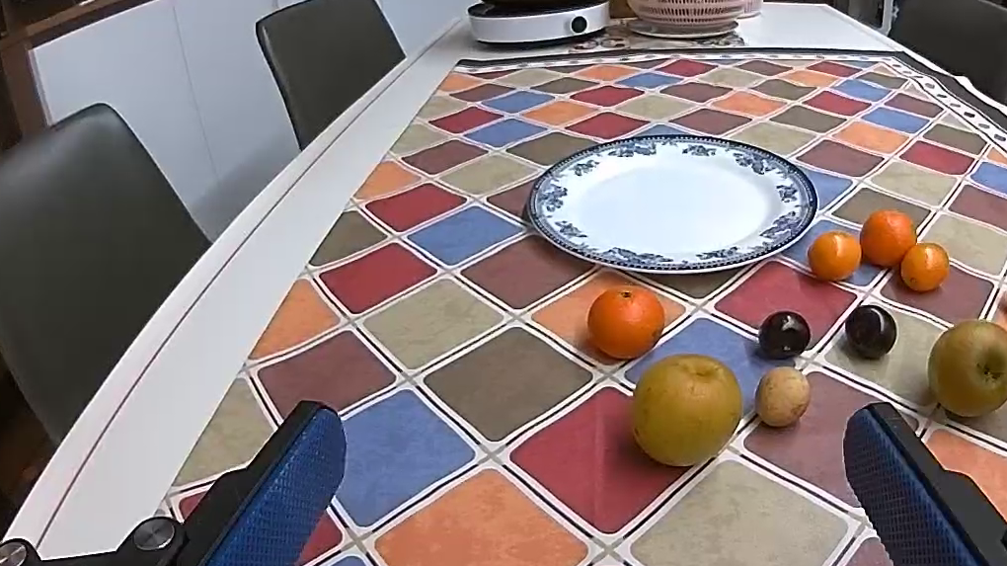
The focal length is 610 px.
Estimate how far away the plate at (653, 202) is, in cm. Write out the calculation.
Actual span ≈ 21.4 cm
Edge pixels: (528, 203), (816, 203)
Span in the image = 816 - 528 = 288 px
Distance from the camera = focal length × actual span / span in the image = 610 × 21.4 / 288 = 45.3 cm
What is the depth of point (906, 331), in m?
0.317
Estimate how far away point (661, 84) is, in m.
0.735
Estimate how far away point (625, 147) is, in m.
0.538
